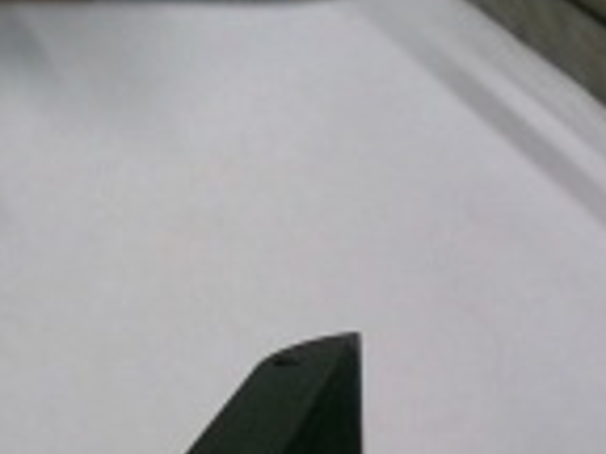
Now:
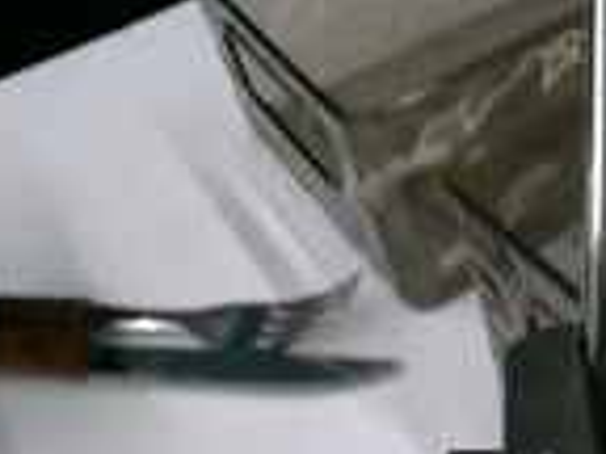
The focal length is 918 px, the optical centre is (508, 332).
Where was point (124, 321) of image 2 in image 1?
out of view
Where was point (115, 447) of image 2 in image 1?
[125, 40]
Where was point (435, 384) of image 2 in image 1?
out of view
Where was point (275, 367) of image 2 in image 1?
out of view
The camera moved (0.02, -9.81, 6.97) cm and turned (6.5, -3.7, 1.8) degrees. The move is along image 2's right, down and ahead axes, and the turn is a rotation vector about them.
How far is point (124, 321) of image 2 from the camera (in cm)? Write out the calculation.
In image 1: out of view, so can't triangulate
Depth: about 31.0 cm
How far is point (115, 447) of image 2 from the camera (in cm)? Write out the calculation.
In image 1: (125, 40)
Lens distortion: small
With the camera's turn undone = (125, 40) rotated by (-6.5, 3.7, -1.8) degrees = (195, 167)
Disparity in y = 167 - 447 = -280 px
Pixels from centre = 167 - 332 = -165 px
Depth = (focal length * move down - pixels from centre * move ahead) / disparity = (918 * (-9.81) - (-165) * 6.97) / (-280) = (-9005.58 - (-1150.05)) / (-280) = -7855.53 / (-280) = 28.1 cm
